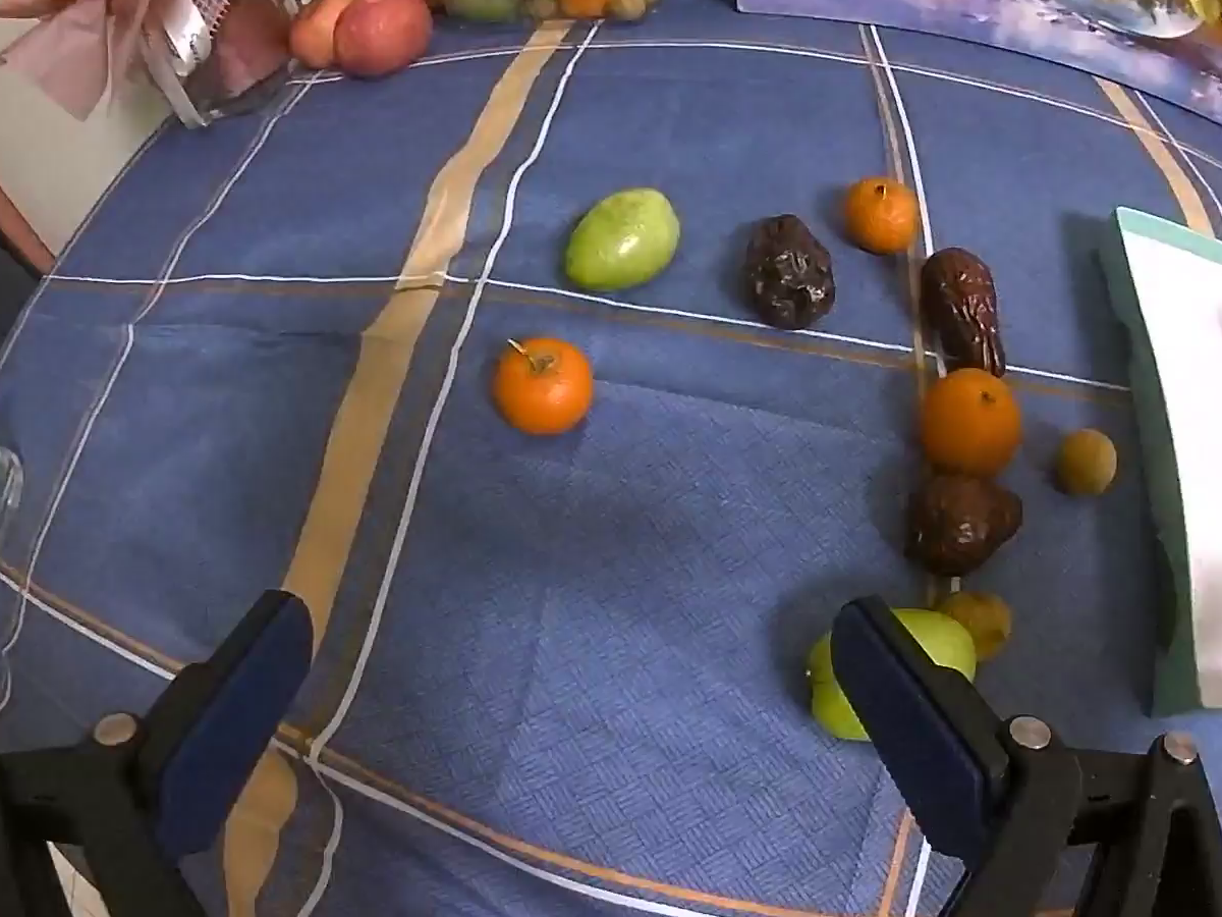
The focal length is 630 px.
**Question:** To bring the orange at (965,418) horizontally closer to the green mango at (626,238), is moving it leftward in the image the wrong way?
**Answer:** No.

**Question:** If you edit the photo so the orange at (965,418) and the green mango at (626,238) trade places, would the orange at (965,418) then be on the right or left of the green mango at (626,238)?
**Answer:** Left.

